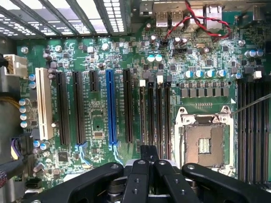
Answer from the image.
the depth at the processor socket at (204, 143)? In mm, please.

Its depth is about 213 millimeters.

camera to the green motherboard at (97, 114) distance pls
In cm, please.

Approximately 21.2 centimeters.

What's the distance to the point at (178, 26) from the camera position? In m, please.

Maybe 0.190 meters.

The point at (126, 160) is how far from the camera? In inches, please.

Estimated at 8.5 inches.

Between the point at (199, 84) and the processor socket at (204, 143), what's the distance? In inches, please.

Roughly 3.0 inches.

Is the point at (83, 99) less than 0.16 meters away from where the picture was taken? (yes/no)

no

